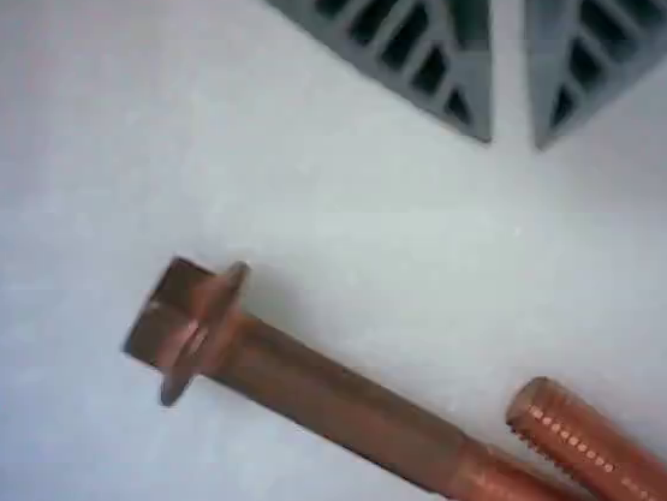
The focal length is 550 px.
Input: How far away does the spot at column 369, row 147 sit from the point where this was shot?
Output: 0.174m
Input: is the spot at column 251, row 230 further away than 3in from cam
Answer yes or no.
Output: yes
